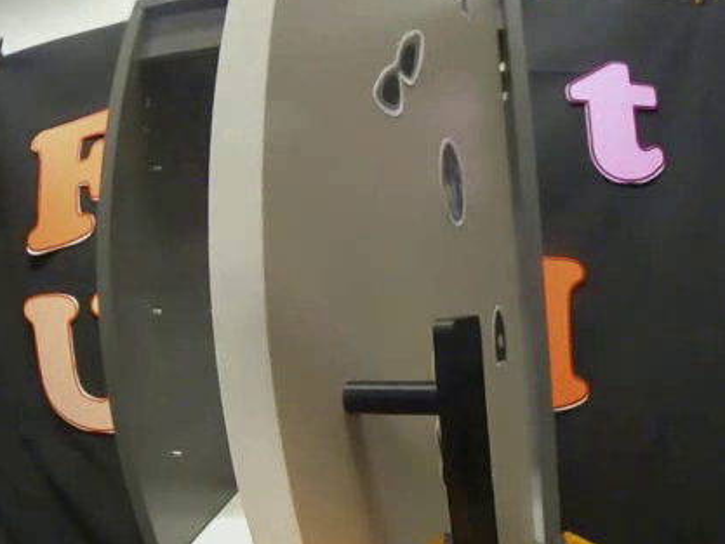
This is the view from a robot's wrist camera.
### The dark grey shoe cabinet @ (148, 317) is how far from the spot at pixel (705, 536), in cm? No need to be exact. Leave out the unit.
117

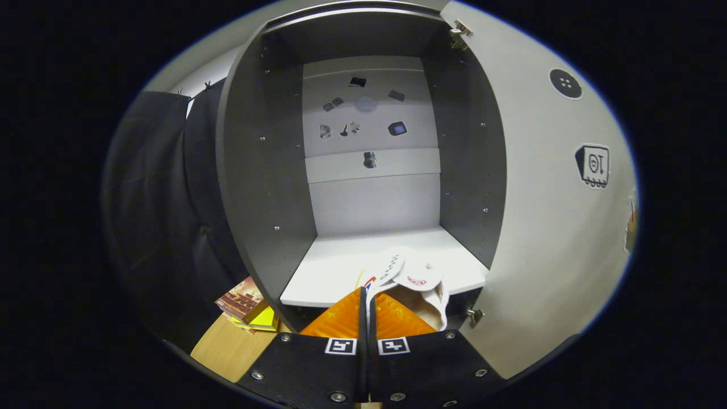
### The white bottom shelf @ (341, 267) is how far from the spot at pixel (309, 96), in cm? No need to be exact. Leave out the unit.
49

